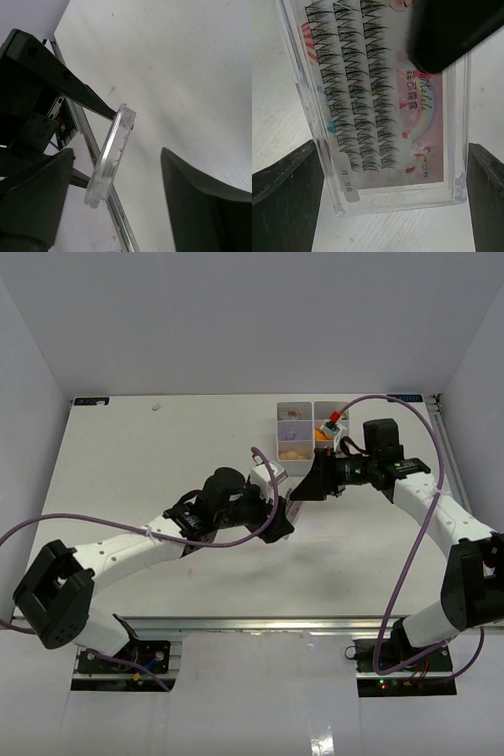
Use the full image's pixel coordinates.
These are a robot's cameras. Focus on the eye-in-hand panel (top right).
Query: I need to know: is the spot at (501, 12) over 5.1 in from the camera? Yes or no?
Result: No.
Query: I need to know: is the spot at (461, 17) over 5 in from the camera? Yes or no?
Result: No.
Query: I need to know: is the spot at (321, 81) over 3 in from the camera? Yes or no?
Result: Yes.
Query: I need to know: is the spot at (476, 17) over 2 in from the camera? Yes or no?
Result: Yes.
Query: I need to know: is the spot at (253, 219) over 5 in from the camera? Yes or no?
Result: No.
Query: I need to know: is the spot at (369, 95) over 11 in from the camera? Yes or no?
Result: No.
